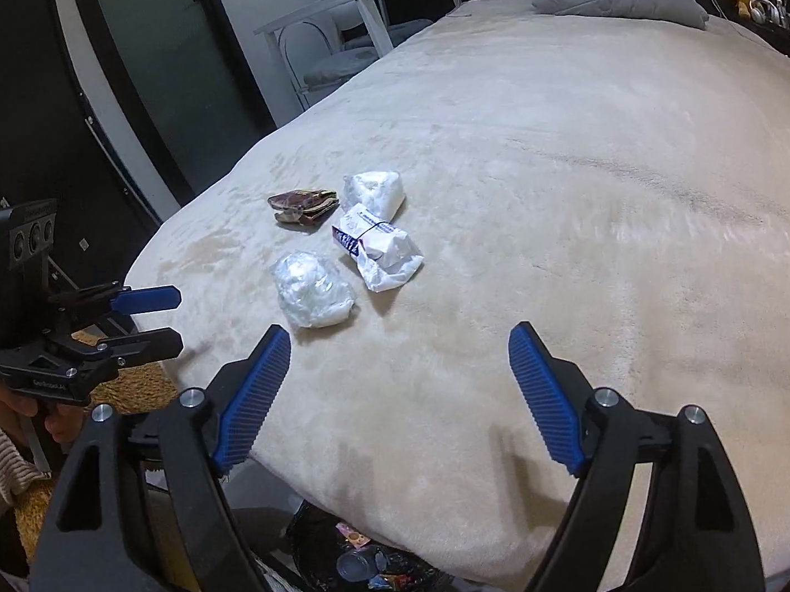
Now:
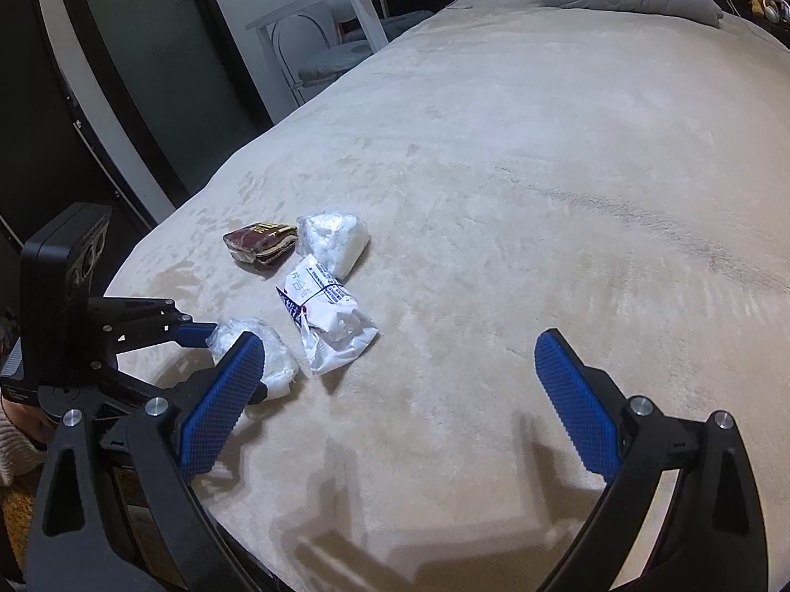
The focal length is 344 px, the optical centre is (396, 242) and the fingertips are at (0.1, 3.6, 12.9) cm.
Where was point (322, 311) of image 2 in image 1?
[380, 238]
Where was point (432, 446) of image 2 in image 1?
[480, 347]
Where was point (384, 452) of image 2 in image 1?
[437, 357]
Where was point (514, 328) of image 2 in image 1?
[538, 250]
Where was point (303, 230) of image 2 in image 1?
[349, 186]
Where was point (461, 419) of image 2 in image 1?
[503, 321]
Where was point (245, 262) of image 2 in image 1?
[289, 221]
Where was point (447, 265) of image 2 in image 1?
[474, 211]
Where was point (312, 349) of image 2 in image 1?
[371, 271]
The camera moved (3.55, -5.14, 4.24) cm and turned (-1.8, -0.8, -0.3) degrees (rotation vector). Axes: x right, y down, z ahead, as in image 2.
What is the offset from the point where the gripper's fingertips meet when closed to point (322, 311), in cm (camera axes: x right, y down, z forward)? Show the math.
Same point in image 1: (380, 238)
Lens distortion: small
Without the rotation = (380, 238) rotated by (1.8, 0.8, 0.3) degrees = (385, 227)
Shift in y = 227 - 311 = -84 px
Pixels from centre = 227 - 242 = -15 px
Depth = (focal length * move down - pixels from centre * move ahead) / shift = (344 * (-5.14) - (-15) * 4.24) / (-84) = (-1768.16 - (-63.6)) / (-84) = -1704.56 / (-84) = 20.3 cm
Right of the camera ~ -4.5 cm
Down from the camera ~ 4.2 cm
Offset = (right, down, depth) - fingertips = (-4.5, 4.2, 20.3) - (0.1, 3.6, 12.9) = (-4.6, 0.6, 7.4) cm
Is that point where the fingertips would close? no
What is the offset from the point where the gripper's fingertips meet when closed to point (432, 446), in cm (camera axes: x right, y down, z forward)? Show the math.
Same point in image 1: (480, 347)
Lens distortion: too large to triangulate
Estimated depth ~ 16.0 cm
Right of the camera ~ 2.0 cm
Down from the camera ~ 11.0 cm
Offset = (right, down, depth) - fingertips = (2.0, 11.0, 16.0) - (0.1, 3.6, 12.9) = (1.9, 7.4, 3.1) cm
Is that point where the fingertips would close? no
